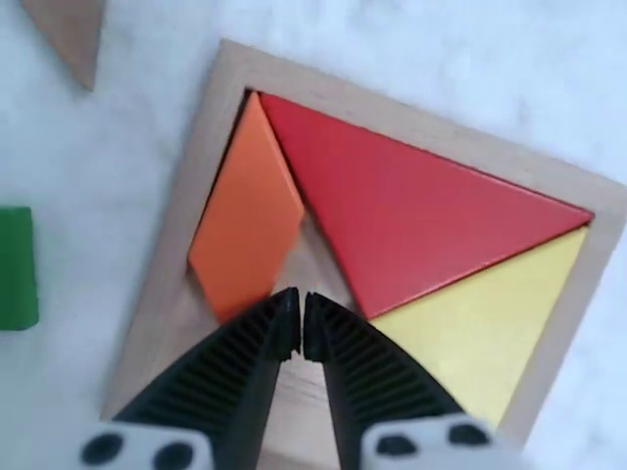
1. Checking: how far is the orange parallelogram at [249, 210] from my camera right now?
4.7 inches
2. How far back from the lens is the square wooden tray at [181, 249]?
4.9 inches
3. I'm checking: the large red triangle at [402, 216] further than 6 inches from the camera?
no
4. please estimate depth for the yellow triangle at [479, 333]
4.9 inches
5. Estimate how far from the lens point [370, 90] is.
4.5 inches
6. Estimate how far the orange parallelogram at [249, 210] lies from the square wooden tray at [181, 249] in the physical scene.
0.9 inches
